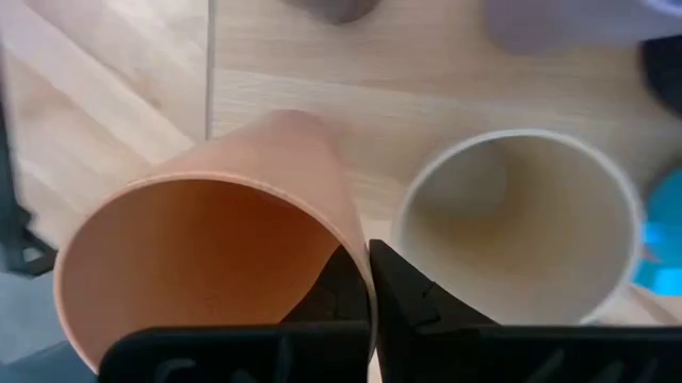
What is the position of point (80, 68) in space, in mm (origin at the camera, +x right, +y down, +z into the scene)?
(-223, -109, 298)

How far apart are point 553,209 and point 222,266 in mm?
154

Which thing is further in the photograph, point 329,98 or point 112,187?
point 112,187

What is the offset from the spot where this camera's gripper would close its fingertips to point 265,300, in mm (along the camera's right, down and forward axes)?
(-41, 26, 37)

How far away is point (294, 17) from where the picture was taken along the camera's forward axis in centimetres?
21.2

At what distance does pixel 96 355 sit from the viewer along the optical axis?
0.291 ft

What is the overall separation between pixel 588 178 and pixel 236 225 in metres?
0.149

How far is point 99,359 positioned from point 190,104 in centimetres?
23.8

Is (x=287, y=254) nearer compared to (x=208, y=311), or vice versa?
(x=208, y=311)

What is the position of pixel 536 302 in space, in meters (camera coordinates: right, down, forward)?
(0.080, 0.044, 0.139)

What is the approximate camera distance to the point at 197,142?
0.966 ft

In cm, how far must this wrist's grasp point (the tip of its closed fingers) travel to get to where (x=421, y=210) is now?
12.5

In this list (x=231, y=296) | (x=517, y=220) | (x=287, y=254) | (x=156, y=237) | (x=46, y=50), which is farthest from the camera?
(x=46, y=50)

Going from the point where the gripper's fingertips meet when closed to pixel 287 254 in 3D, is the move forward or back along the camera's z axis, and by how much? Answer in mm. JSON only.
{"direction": "forward", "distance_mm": 61}

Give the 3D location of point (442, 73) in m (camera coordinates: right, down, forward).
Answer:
(0.062, -0.071, 0.205)

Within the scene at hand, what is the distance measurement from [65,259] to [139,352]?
0.196 feet

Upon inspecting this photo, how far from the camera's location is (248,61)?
0.734 feet

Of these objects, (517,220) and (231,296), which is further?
(517,220)

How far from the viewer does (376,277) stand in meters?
0.085

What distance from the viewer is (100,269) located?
3.74 inches

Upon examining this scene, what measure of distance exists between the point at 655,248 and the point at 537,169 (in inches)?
2.90

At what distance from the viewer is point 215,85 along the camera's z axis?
0.233 m

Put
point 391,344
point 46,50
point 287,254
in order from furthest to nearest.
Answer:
1. point 46,50
2. point 287,254
3. point 391,344

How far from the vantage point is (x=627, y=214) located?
0.114m

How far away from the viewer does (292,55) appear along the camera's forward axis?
0.714ft

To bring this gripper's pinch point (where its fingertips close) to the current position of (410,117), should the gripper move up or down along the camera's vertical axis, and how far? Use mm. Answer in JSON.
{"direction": "up", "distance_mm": 66}

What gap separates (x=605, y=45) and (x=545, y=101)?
0.040 m
